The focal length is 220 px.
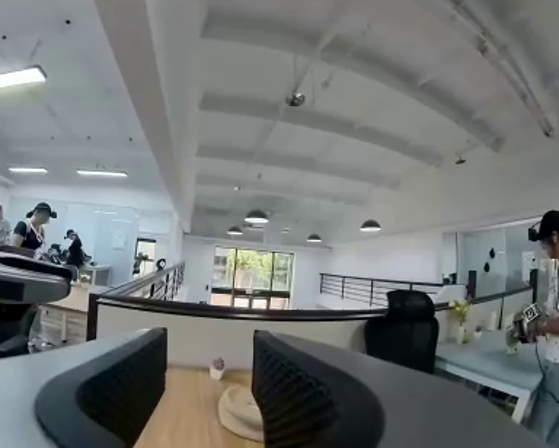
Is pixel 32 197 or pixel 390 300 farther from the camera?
pixel 32 197

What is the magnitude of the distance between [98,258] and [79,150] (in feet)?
9.82

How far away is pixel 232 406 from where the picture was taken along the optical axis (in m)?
0.60

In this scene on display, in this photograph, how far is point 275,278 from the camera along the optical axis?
7156mm

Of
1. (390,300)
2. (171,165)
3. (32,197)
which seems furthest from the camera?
(32,197)

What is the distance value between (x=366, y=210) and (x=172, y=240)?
20.359ft

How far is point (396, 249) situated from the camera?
6.62m

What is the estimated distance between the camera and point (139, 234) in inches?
196.81

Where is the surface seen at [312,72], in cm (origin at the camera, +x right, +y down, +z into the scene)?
(55.7, -204.5, 277.8)

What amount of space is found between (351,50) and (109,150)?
5.46 m

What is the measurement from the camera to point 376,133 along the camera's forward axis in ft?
14.74

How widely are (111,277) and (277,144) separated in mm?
5307

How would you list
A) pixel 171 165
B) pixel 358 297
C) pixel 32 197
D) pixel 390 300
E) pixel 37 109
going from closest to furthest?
pixel 390 300 → pixel 171 165 → pixel 37 109 → pixel 32 197 → pixel 358 297

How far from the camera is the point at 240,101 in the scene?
11.296 feet

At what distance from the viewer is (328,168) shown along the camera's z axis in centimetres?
581.3

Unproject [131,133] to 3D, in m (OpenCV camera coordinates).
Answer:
(-3.060, -2.053, 3.814)

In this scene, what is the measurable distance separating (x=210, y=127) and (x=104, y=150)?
3.02 m

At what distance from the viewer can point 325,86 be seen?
8.238 ft

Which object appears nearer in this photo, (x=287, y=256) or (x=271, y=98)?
(x=271, y=98)

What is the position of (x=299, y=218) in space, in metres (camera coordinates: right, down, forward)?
(0.667, -0.173, 7.645)

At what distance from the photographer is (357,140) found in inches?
172.37

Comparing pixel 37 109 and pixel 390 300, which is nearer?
pixel 390 300

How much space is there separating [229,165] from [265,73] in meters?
2.96
